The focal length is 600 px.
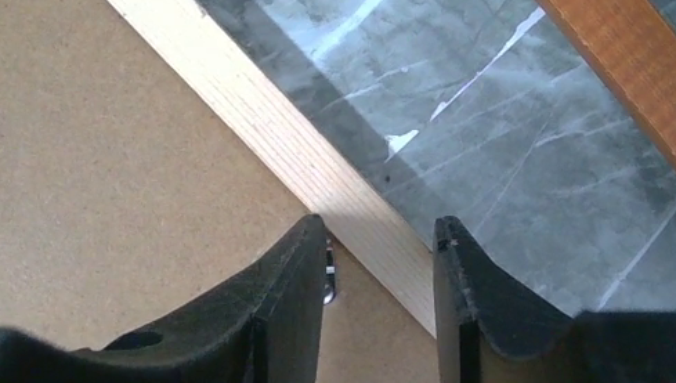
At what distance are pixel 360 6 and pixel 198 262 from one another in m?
0.079

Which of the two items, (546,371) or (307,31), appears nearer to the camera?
(546,371)

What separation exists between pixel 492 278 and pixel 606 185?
0.294 ft

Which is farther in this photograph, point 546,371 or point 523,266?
point 523,266

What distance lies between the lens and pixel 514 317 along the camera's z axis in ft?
0.267

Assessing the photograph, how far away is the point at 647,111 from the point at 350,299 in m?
0.090

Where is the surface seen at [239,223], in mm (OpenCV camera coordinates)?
(-24, 8, 157)

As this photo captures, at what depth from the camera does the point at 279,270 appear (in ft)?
0.347

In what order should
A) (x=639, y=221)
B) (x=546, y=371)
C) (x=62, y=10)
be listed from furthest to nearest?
(x=639, y=221), (x=62, y=10), (x=546, y=371)

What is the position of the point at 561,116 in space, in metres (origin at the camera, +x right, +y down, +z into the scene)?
(0.064, -0.021, 0.166)

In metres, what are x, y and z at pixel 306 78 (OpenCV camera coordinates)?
(-0.008, -0.031, 0.163)

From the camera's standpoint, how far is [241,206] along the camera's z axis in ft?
0.513

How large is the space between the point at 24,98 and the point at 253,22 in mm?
58

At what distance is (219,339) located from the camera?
0.244 feet

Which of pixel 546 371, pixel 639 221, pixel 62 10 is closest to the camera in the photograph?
pixel 546 371

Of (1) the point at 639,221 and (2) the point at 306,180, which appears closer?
(2) the point at 306,180

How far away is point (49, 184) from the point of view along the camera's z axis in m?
0.154

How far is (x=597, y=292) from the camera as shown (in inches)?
6.79

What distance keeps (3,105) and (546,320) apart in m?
0.135

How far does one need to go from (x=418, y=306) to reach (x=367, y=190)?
0.033 m

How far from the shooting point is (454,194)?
0.551ft

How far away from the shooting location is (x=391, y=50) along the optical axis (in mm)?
162

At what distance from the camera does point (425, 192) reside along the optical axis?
0.168 m
